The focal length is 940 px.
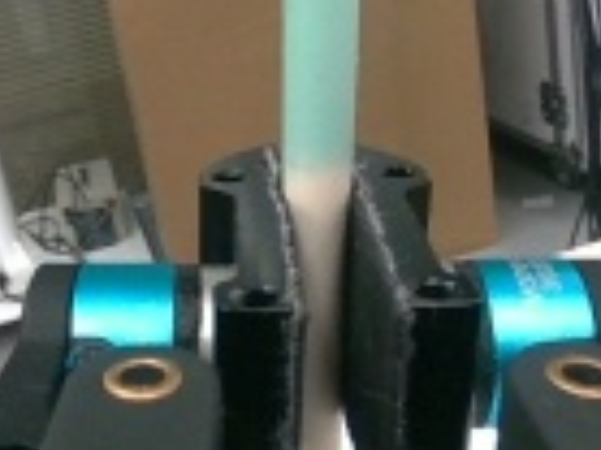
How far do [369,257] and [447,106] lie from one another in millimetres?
2055

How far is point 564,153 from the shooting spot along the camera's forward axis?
7.600ft

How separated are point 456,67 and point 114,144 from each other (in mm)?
1015

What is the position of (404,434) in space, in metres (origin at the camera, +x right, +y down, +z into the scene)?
(0.009, 0.018, 0.082)

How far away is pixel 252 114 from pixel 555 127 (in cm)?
79.3

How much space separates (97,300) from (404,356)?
0.092 ft

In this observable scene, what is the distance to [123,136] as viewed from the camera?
8.543 feet

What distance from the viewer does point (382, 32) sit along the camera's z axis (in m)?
2.003

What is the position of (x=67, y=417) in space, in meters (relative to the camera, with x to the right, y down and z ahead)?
(-0.016, 0.013, 0.063)

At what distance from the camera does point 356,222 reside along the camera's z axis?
0.094m

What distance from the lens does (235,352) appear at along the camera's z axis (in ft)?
0.261

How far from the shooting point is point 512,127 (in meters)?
2.490

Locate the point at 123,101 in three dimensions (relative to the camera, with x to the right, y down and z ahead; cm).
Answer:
(-49.5, -34.3, 257.0)

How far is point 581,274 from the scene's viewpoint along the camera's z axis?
0.087 m

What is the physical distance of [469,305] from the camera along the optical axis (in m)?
0.079

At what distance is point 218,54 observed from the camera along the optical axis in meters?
1.922

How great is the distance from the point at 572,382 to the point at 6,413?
0.044 m
